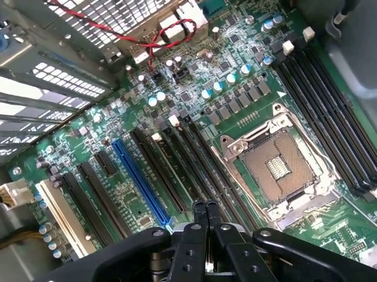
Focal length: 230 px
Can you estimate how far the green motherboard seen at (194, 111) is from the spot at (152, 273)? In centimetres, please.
roughly 15.0 centimetres

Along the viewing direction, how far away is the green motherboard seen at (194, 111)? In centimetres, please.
roughly 21.9 centimetres

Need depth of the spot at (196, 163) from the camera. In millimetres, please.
roughly 217 millimetres

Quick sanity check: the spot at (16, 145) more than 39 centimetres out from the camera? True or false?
false

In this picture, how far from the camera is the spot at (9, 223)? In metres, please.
roughly 0.218 metres

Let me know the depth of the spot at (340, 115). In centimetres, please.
roughly 20.5 centimetres

